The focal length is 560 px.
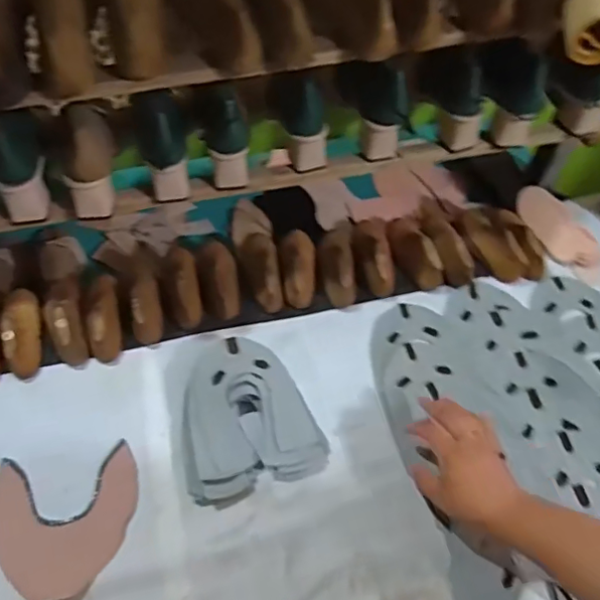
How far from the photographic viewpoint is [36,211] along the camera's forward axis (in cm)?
73.6

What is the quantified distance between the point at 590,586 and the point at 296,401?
35.8cm

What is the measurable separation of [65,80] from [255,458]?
18.48 inches

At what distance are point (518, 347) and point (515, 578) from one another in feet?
0.970

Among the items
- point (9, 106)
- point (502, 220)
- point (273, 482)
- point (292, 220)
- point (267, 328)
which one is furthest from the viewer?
point (292, 220)

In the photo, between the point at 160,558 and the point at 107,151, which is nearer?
the point at 160,558

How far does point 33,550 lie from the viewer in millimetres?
616

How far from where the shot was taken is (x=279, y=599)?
0.604 meters

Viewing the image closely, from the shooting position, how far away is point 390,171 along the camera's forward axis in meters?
1.173

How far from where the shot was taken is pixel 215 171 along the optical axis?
2.530 ft

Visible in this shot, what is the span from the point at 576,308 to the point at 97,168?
689mm

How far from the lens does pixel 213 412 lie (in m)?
0.676

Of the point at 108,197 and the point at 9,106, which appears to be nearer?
the point at 9,106

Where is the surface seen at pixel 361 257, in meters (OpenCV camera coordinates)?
(0.091, -0.064, 0.836)

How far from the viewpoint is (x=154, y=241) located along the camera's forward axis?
1.055 metres

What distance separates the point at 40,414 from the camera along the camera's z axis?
709 millimetres

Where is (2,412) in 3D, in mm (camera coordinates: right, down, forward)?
(-380, 143, 707)

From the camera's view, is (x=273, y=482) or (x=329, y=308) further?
(x=329, y=308)

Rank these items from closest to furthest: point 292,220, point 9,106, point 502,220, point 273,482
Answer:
point 9,106
point 273,482
point 502,220
point 292,220

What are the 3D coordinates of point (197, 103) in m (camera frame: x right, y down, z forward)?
(-0.142, -0.273, 0.769)

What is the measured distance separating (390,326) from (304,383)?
15.2cm

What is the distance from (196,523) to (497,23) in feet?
2.196

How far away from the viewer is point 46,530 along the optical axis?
2.063ft
